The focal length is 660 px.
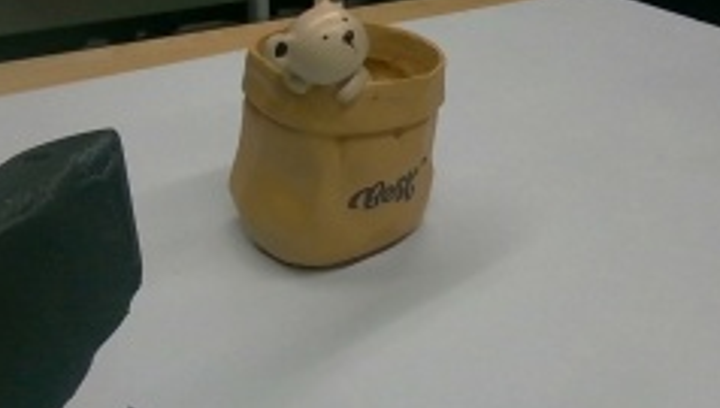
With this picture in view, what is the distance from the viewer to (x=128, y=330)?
0.765 feet

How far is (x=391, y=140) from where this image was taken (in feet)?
0.794

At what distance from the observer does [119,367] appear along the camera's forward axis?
22.0cm

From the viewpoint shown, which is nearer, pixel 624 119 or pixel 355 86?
pixel 355 86

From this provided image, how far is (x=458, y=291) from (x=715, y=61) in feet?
1.281

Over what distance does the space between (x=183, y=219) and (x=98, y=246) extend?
0.221m

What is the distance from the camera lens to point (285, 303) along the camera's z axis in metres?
0.248

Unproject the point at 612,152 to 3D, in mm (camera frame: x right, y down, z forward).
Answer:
(145, -30, 366)

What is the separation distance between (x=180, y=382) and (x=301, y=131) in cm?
9.1

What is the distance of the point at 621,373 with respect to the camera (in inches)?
8.90

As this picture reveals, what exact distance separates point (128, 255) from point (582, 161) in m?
0.313

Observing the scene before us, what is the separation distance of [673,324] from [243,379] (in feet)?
0.531

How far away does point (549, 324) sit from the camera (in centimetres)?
24.5

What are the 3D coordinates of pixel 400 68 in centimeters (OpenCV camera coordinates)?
(1.8, -5.9, 28.2)

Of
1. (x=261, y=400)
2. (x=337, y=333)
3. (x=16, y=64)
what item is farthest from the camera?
(x=16, y=64)

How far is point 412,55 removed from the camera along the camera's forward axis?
27.4cm

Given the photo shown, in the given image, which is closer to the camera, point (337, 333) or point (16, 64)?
point (337, 333)

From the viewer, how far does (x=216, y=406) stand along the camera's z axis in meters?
0.209

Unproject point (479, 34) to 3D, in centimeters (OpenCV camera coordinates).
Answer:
(9.8, -13.9, 52.7)

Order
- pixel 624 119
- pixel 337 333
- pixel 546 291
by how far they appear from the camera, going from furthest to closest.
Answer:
1. pixel 624 119
2. pixel 546 291
3. pixel 337 333

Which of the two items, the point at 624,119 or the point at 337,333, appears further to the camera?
the point at 624,119

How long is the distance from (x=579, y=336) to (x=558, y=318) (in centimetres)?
1.1

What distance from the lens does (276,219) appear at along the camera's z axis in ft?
0.826
